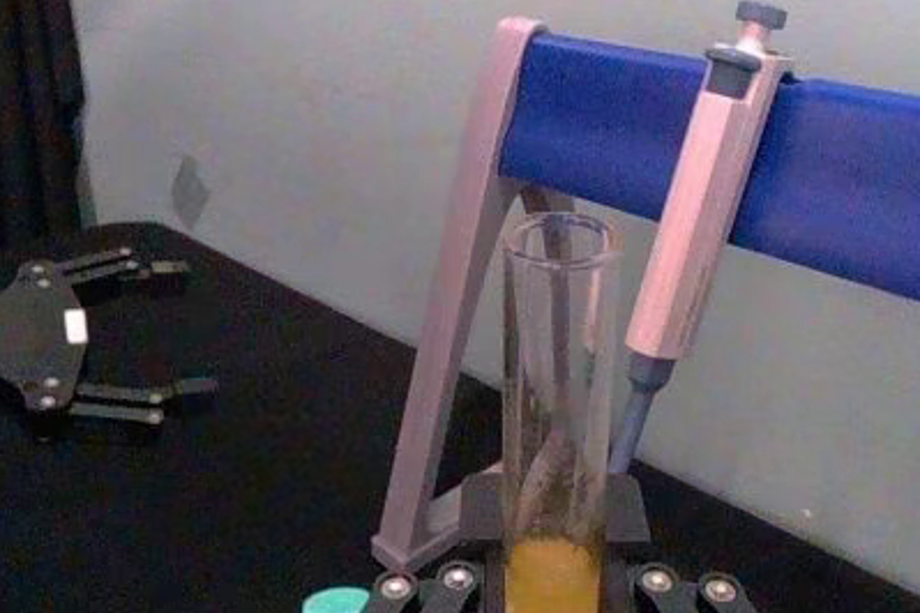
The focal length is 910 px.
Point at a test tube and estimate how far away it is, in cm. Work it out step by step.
Pixel: (543, 584)
Opposite edges: (504, 448), (607, 449)
Apparent span = √((607 − 504)² + (449 − 448)²) = 103 px
Actual span ≈ 1.5 cm
Depth = focal length × actual span / apparent span = 910 × 1.5 / 103 = 13.3 cm
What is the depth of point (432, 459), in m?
0.448
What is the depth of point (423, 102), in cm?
63.6
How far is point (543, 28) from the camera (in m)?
0.425
